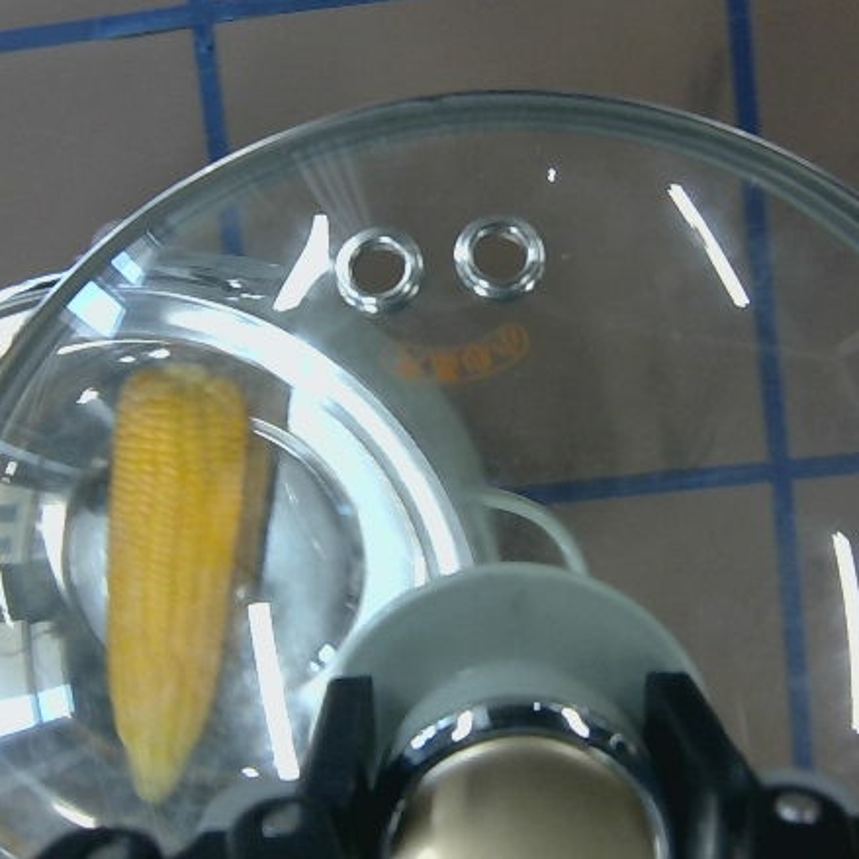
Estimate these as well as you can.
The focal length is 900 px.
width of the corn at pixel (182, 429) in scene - 3.5 cm
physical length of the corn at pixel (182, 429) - 11.2 cm
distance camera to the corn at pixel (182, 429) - 25.9 cm
